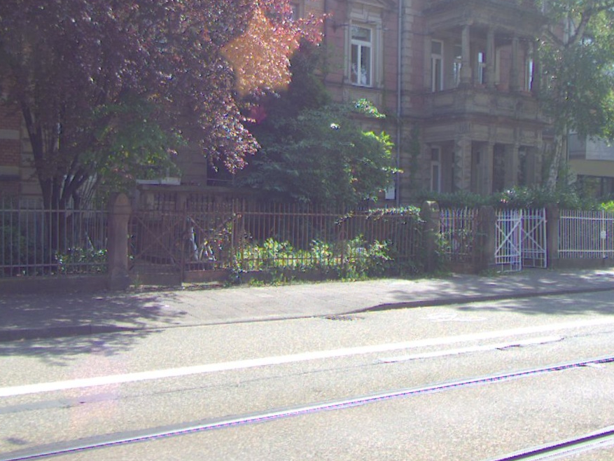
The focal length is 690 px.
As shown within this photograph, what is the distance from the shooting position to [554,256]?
62.7ft

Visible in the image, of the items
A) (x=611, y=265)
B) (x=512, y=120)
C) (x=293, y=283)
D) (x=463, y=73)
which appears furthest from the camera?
(x=512, y=120)

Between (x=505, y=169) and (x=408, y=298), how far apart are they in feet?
46.5

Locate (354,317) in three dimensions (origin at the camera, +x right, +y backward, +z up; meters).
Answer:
(0.62, -9.76, -1.15)

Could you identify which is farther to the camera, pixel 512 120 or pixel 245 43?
pixel 512 120

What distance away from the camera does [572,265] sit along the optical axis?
1886 cm

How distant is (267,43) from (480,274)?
7511 millimetres

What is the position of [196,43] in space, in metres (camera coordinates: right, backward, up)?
(-1.69, -10.32, 2.75)

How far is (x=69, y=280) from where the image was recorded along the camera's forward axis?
10648 millimetres

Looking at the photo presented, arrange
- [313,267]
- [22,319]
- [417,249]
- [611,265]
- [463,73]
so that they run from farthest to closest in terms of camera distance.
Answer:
[463,73], [611,265], [417,249], [313,267], [22,319]

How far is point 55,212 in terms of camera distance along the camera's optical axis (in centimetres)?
1200

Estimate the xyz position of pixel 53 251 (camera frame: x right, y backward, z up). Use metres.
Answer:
(-4.44, -11.61, -0.36)

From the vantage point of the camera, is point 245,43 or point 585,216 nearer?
point 245,43

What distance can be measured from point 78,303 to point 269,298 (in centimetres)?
309

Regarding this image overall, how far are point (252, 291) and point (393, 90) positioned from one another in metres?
13.8

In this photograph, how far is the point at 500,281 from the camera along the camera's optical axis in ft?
47.4

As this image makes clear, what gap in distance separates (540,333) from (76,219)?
7.38 m

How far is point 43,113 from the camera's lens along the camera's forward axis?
950 cm

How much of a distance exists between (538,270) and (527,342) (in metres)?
9.65

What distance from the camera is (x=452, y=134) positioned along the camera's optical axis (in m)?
23.1

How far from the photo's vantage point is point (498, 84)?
24.1m

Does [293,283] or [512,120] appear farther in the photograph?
[512,120]

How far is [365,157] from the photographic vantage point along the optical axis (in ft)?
57.9
